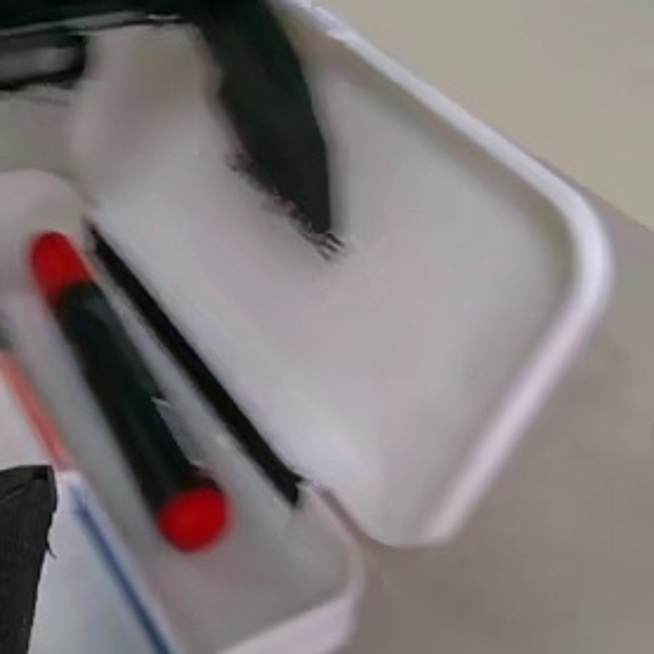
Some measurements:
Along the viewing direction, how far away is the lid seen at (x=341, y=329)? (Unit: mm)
236 mm
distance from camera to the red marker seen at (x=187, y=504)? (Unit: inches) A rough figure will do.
9 in
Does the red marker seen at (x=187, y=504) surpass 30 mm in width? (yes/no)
No
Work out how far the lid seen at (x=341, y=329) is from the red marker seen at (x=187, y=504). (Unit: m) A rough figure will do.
0.06 m
